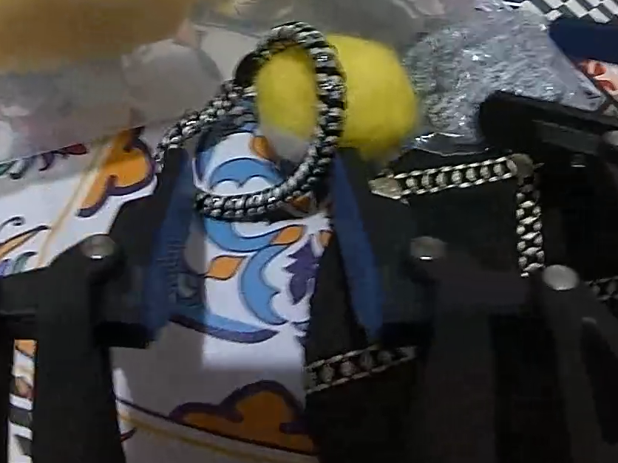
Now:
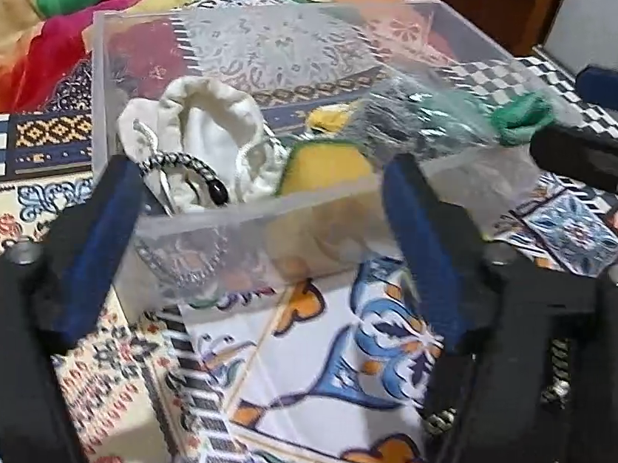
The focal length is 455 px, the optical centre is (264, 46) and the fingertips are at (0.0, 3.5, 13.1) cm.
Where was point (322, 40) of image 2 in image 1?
out of view
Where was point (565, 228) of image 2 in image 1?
[521, 65]
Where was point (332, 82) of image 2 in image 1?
out of view
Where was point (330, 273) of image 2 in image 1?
[166, 120]
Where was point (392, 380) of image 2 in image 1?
[258, 291]
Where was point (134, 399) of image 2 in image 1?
out of view
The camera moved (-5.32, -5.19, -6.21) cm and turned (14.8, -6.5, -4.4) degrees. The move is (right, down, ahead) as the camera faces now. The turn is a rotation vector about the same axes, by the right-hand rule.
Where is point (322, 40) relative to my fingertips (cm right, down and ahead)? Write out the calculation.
Match in image 1: out of view, so can't triangulate
Depth: about 33.6 cm
Right of the camera = (x - centre x) * depth / focal length = (322 - 264) * 33.6 / 455 = 4.3 cm
Down from the camera = (y - centre y) * depth / focal length = (40 - 46) * 33.6 / 455 = -0.4 cm
From the fingertips = (right, down, depth) - fingertips = (4.3, -0.4, 33.6) - (0.0, 3.5, 13.1) = (4.3, -3.9, 20.5) cm
Would the fingertips close on that exact spot? no
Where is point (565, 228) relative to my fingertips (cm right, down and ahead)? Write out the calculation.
Match in image 1: (521, 65)
Lens distortion: too large to triangulate
Depth: about 23.0 cm
Right of the camera: about 19.6 cm
Down from the camera: about 11.8 cm
From the fingertips = (right, down, depth) - fingertips = (19.6, 11.8, 23.0) - (0.0, 3.5, 13.1) = (19.6, 8.3, 9.9) cm
Would the fingertips close on that exact spot? no
